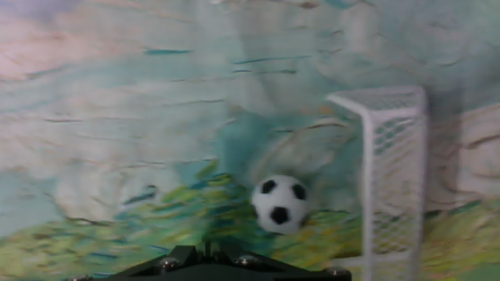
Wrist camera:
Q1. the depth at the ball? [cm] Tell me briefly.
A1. Looks like 22.2 centimeters.

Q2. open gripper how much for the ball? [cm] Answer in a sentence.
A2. That'd be about 3.1 centimeters.

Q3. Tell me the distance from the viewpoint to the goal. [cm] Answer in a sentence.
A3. The depth is 25.2 centimeters.

